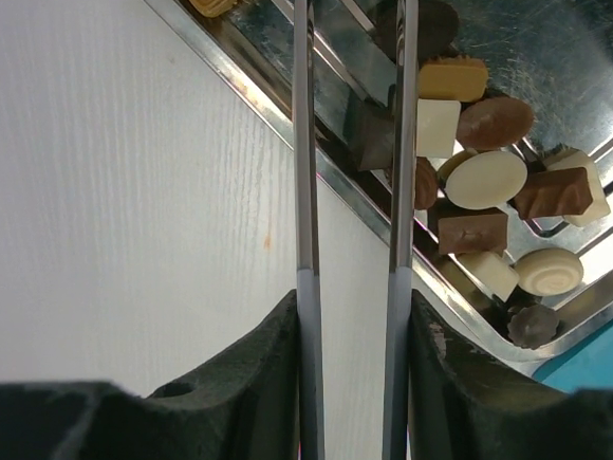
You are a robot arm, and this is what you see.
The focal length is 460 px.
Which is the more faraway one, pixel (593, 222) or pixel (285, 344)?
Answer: pixel (593, 222)
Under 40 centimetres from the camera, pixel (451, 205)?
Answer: yes
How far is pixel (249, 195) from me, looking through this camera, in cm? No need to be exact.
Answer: 25 centimetres
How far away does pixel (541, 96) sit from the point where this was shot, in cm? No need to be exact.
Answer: 22 centimetres
